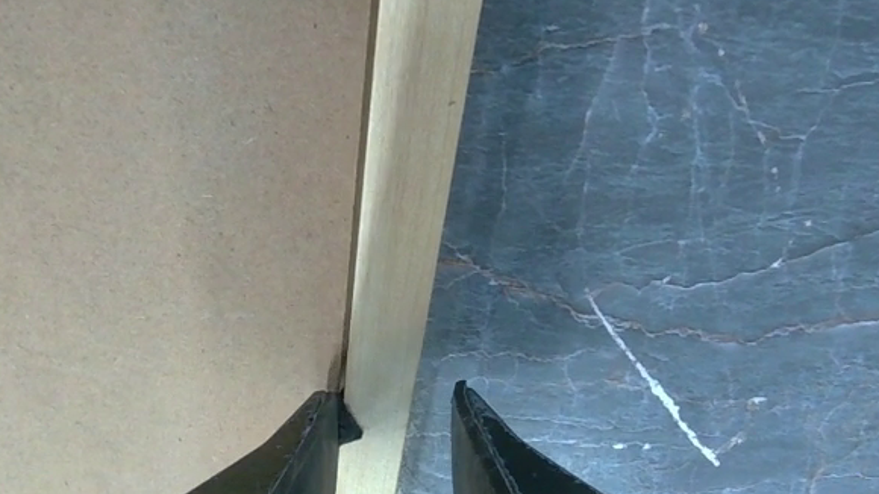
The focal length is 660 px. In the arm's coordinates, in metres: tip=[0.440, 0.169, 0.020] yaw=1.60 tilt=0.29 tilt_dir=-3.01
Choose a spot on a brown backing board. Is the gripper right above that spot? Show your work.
Brown backing board: at (62, 132)
Where the gripper would land: (395, 386)
Offset right in the picture ≈ -0.063 m
Offset up in the picture ≈ 0.059 m
Picture right, in the arm's axes = (cos(yaw), sin(yaw)) = (cos(1.60), sin(1.60)) = (-0.029, 1.000)
Picture up, in the arm's axes = (-sin(yaw), cos(yaw)) = (-1.000, -0.029)
Move = offset right × picture right + offset up × picture up = -0.063 × (-0.029, 1.000) + 0.059 × (-1.000, -0.029) = (-0.057, -0.065) m
Goal = tip + move = (0.440, 0.169) + (-0.057, -0.065) = (0.383, 0.104) m
Length of the move = √((-0.057)² + (-0.065)²) = 0.086 m
Lined up (within 0.02 m)? 0.086 ≥ 0.02, so no
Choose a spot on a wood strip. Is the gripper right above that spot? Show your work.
Wood strip: at (443, 38)
Where the gripper would land: (395, 386)
Offset right in the picture ≈ 0.008 m
Offset up in the picture ≈ 0.076 m
Picture right, in the arm's axes = (cos(yaw), sin(yaw)) = (cos(1.60), sin(1.60)) = (-0.029, 1.000)
Picture up, in the arm's axes = (-sin(yaw), cos(yaw)) = (-1.000, -0.029)
Move = offset right × picture right + offset up × picture up = 0.008 × (-0.029, 1.000) + 0.076 × (-1.000, -0.029) = (-0.076, 0.006) m
Goal = tip + move = (0.440, 0.169) + (-0.076, 0.006) = (0.364, 0.175) m
Length of the move = √((-0.076)² + 0.006²) = 0.076 m
Lined up (within 0.02 m)? 0.076 ≥ 0.02, so no
